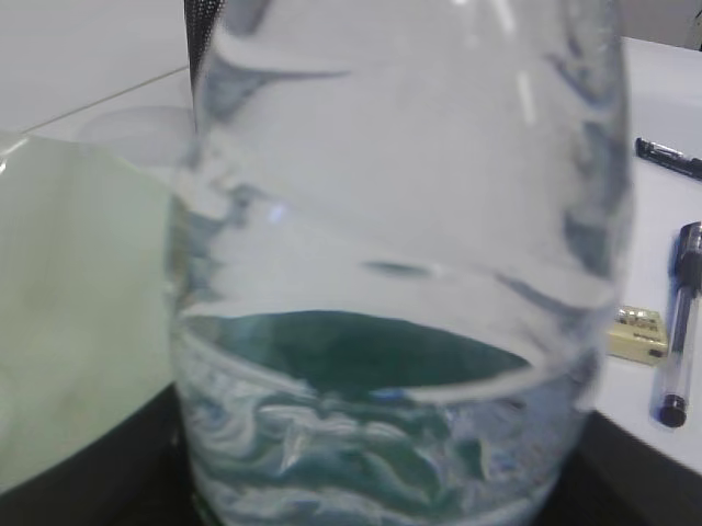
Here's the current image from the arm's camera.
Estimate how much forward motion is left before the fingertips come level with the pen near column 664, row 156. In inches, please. Around 11.6 in to go.
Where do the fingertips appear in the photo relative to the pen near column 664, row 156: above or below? In the photo, the fingertips are below the pen near column 664, row 156.
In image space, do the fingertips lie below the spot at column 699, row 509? No.
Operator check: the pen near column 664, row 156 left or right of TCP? Right!
